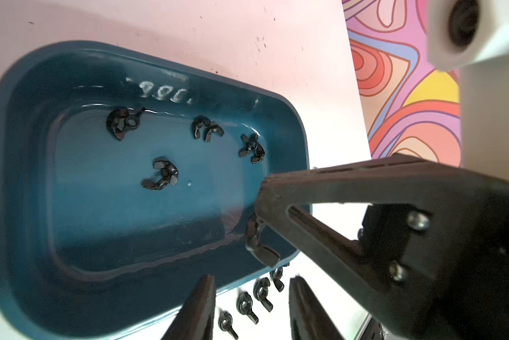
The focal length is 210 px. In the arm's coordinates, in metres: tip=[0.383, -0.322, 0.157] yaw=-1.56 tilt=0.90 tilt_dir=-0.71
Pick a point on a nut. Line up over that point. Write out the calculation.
Nut: pixel (259, 243)
Where the gripper would land: (158, 245)
Offset right in the image ≈ 0.014 m
Offset up in the image ≈ 0.015 m
Image right, in the arm's axes = (cos(yaw), sin(yaw)) = (cos(-1.56), sin(-1.56)) = (0.011, -1.000)
Image up, in the arm's axes = (-sin(yaw), cos(yaw)) = (1.000, 0.011)
Move = offset right × image right + offset up × image up = 0.014 × (0.011, -1.000) + 0.015 × (1.000, 0.011) = (0.015, -0.014) m
New position = tip + move = (0.383, -0.322) + (0.015, -0.014) = (0.398, -0.336) m
Distance to move = √(0.015² + (-0.014)²) = 0.021 m
Lined up before moving (within 0.02 m)? 0.021 ≥ 0.02, so no
